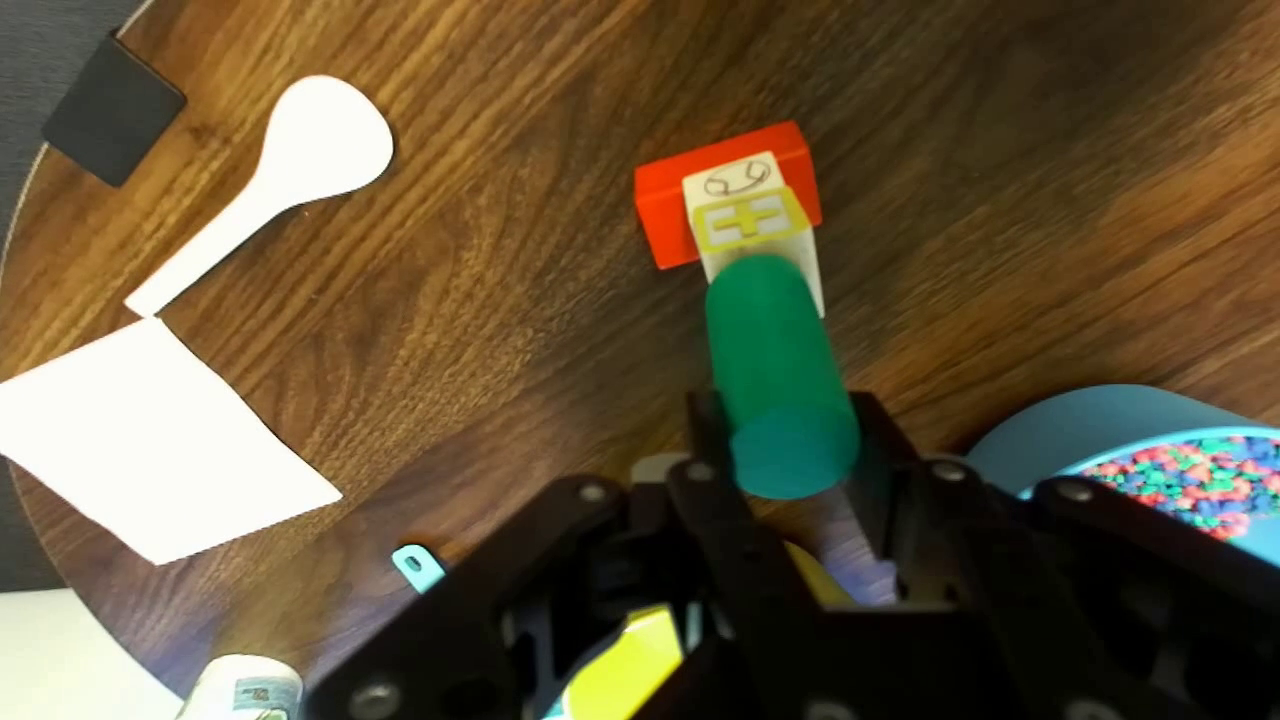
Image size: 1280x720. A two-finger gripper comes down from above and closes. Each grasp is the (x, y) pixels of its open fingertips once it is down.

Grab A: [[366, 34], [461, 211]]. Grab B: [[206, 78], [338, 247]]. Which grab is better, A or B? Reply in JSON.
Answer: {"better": "B", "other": "slips"}

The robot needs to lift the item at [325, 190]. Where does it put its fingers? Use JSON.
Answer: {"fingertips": [[223, 138], [307, 230]]}

